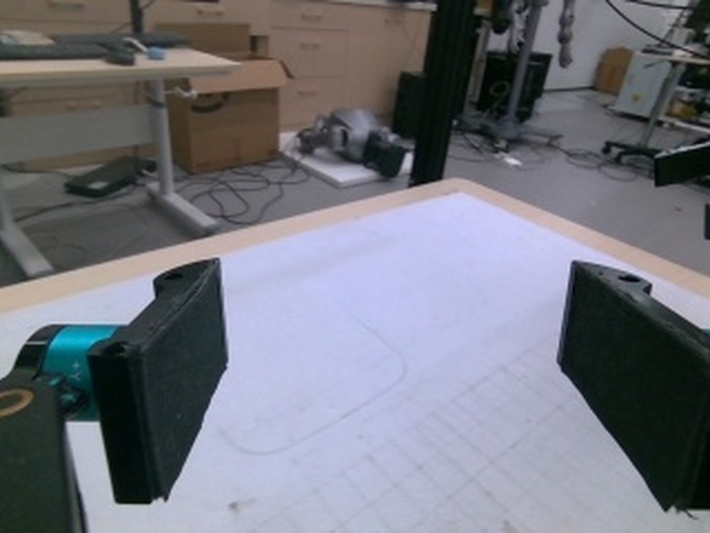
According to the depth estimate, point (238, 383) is 1.1 feet from the camera.
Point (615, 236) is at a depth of 7.3 feet.
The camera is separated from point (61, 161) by 7.4 feet.
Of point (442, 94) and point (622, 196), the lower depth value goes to point (442, 94).
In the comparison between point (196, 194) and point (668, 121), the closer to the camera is point (196, 194).
